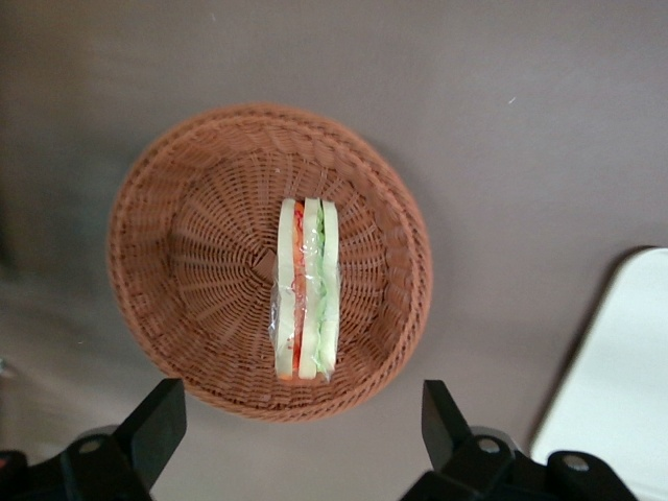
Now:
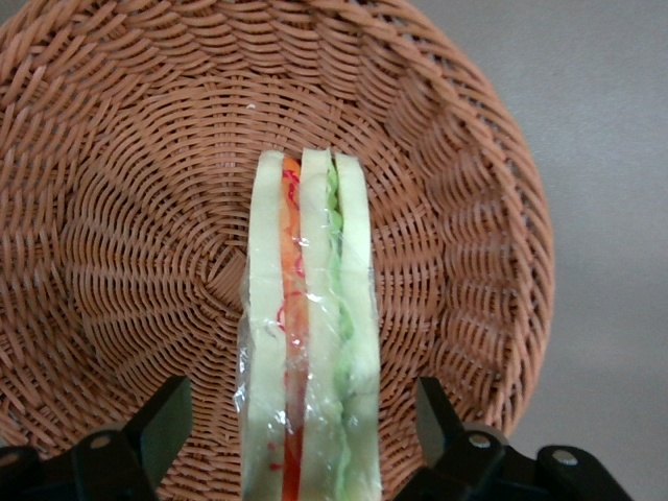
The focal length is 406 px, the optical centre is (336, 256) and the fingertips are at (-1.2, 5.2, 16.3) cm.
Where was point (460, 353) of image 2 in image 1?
[393, 308]
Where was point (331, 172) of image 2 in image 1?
[320, 211]
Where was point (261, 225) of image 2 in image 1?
[283, 241]
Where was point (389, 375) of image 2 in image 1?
[356, 321]
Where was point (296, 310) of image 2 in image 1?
[300, 282]
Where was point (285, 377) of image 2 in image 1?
[295, 312]
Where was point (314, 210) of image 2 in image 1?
[310, 232]
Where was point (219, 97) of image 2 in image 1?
[260, 166]
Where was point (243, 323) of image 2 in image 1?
[274, 289]
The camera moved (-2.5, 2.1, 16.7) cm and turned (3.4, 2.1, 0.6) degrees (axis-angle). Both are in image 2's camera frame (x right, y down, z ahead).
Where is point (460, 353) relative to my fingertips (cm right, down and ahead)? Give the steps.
In image 1: (393, 308)
Lens distortion: small
Corrected for the turn = (393, 308) rotated by (-3.4, -2.1, -0.6) degrees = (379, 332)
Shift in x = 379 − 460 = -81 px
Pixels from centre = 379 − 336 = 43 px
Depth = (focal length × move right − pixels from centre × move ahead) / shift = (406 × (-2.5) − 43 × 16.7) / (-81) = (-1015 − 718.1) / (-81) = -1733.1 / (-81) = 21.4 cm
Right of the camera = (x − centre x) × depth / focal length = (460 − 336) × 21.4 / 406 = 6.5 cm
Down from the camera = (y − centre y) × depth / focal length = (353 − 256) × 21.4 / 406 = 5.1 cm
From the fingertips = (right, down, depth) − fingertips = (6.5, 5.1, 21.4) − (-1.2, 5.2, 16.3) = (7.7, -0.1, 5.1) cm
Between the fingers? no
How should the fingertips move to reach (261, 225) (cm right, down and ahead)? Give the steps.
In image 1: (283, 241)
Lens distortion: small
Corrected for the turn = (283, 241) rotated by (-3.4, -2.1, -0.6) degrees = (268, 266)
Shift in y = 266 − 225 = 41 px
Pixels from centre = 266 − 256 = 10 px
Depth = (focal length × move down − pixels from centre × move ahead) / shift = (406 × 2.1 − 10 × 16.7) / 41 = (852.6 − 167) / 41 = 685.6 / 41 = 16.7 cm
Right of the camera = (x − centre x) × depth / focal length = (261 − 336) × 16.7 / 406 = -3.1 cm
Down from the camera = (y − centre y) × depth / focal length = (225 − 256) × 16.7 / 406 = -1.3 cm
From the fingertips = (right, down, depth) − fingertips = (-3.1, -1.3, 16.7) − (-1.2, 5.2, 16.3) = (-1.9, -6.5, 0.4) cm
Between the fingers? no
